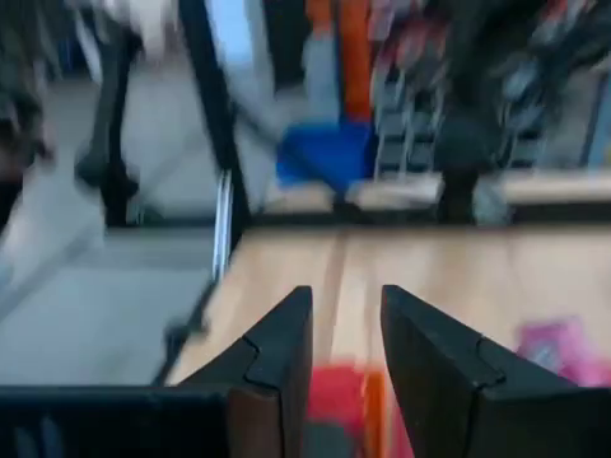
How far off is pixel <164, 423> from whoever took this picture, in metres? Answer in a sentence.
Pixel <164, 423> lies at roughly 0.035 metres from the camera.
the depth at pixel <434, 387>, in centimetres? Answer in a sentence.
The camera is separated from pixel <434, 387> by 7.1 centimetres.
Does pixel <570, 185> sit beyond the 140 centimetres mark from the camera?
no
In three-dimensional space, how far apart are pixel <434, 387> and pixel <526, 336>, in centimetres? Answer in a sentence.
As the crow flies, pixel <434, 387> to pixel <526, 336> is 35.0 centimetres.
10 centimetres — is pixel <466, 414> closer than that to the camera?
yes
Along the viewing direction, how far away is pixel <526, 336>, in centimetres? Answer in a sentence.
In camera coordinates, pixel <526, 336> has a depth of 36.5 centimetres.
